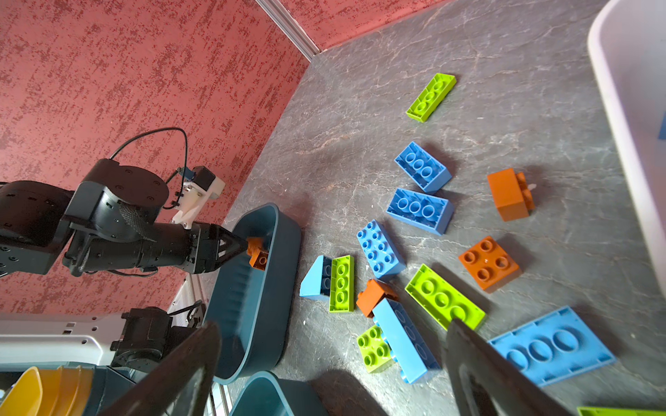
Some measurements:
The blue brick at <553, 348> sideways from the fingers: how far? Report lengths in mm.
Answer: Probably 154 mm right.
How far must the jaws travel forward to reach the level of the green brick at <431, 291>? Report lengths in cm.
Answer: About 10.0 cm along the axis.
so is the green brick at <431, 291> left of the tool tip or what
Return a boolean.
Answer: False
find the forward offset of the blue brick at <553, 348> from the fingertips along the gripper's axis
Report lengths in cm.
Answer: 3.6 cm or so.
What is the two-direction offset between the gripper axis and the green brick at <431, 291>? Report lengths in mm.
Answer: It's 99 mm right and 83 mm down.
